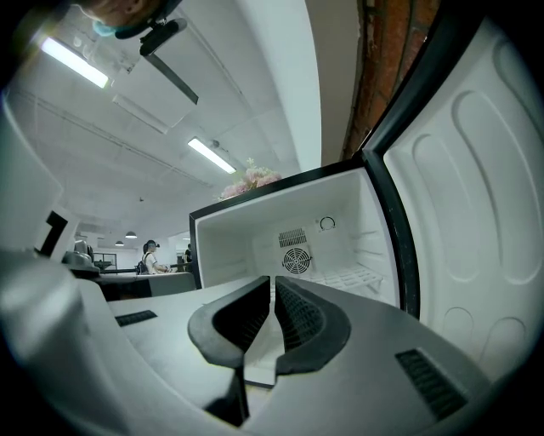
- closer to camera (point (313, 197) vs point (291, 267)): point (313, 197)
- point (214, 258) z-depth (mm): 312
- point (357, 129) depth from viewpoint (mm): 347
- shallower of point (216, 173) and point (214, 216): point (214, 216)
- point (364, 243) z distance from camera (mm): 249
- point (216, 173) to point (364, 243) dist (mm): 3638
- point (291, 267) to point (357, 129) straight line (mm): 519
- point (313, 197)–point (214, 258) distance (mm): 284
